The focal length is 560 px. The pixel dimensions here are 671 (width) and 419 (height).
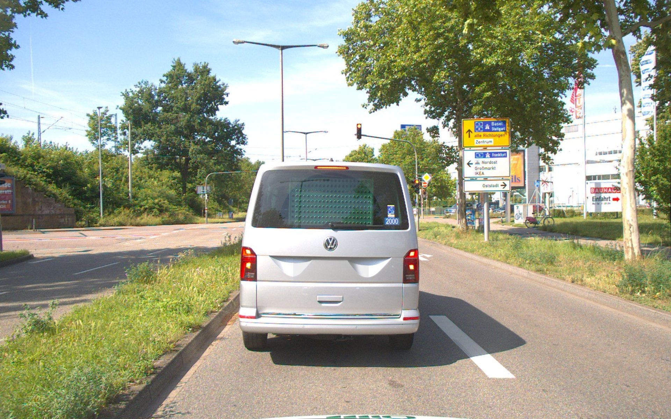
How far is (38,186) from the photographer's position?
1866 inches

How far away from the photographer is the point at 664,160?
929 inches

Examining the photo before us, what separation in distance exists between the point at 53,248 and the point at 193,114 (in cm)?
5489

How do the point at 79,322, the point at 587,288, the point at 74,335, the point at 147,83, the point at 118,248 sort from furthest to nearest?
the point at 147,83 → the point at 118,248 → the point at 587,288 → the point at 79,322 → the point at 74,335

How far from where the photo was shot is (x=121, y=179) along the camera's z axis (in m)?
64.1

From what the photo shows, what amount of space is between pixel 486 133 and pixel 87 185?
41.5 m

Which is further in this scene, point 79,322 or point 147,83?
point 147,83

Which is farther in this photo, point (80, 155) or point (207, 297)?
point (80, 155)

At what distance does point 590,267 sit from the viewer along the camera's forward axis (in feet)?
41.2

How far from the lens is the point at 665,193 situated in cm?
2330

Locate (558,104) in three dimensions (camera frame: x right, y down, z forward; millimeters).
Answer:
(8798, -3944, 22857)

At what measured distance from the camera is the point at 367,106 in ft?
84.5

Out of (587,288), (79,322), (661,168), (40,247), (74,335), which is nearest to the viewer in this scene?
(74,335)

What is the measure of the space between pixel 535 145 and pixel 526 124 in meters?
1.02

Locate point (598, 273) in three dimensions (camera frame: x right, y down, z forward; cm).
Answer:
(526, 131, 1151)

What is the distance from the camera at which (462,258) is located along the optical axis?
1804cm

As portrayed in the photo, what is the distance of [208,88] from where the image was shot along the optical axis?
78.7m

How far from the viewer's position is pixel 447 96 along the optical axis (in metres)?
26.5

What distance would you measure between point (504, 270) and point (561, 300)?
15.2ft

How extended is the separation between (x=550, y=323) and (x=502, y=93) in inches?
894

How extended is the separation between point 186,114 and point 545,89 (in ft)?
207

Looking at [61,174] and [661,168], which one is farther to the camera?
[61,174]

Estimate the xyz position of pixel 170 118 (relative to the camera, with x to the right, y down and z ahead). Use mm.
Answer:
(-23076, -11259, 76383)
